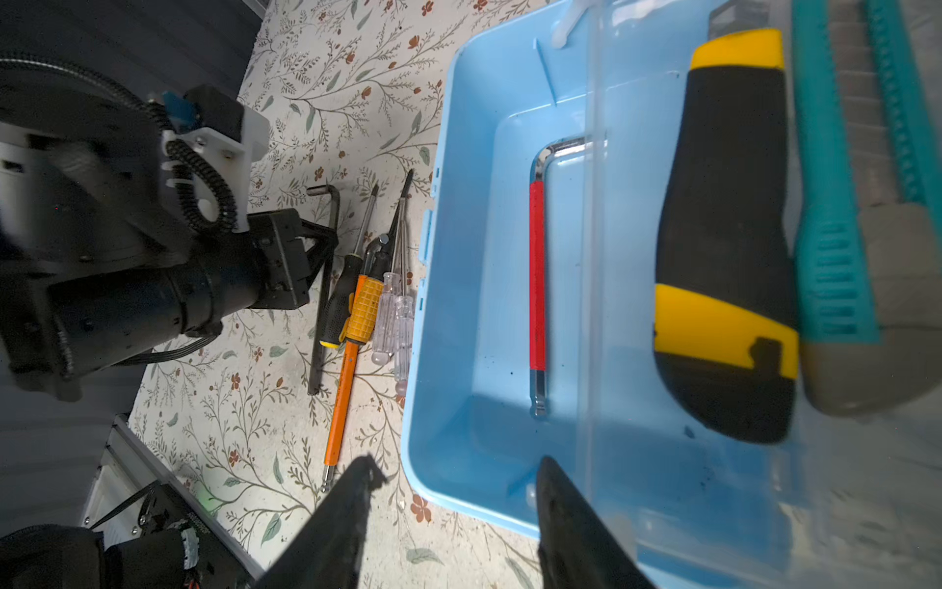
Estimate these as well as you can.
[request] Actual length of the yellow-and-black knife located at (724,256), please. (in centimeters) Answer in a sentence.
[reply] In real life, the yellow-and-black knife located at (724,256) is about 14.1 cm long.
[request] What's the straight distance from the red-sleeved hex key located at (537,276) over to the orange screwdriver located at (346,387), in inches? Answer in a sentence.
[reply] The distance separating the red-sleeved hex key located at (537,276) and the orange screwdriver located at (346,387) is roughly 7.6 in.
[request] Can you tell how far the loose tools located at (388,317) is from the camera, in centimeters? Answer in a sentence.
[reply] From the lens, the loose tools located at (388,317) is about 28.2 cm away.
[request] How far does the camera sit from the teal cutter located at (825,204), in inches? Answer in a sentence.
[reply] Relative to the camera, the teal cutter located at (825,204) sits at a depth of 4.2 in.
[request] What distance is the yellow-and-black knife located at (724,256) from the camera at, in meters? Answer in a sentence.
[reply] The yellow-and-black knife located at (724,256) lies at roughly 0.111 m from the camera.
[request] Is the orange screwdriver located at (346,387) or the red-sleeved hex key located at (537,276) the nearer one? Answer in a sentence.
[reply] In this photo, of the orange screwdriver located at (346,387) and the red-sleeved hex key located at (537,276), the one closer to the camera is the red-sleeved hex key.
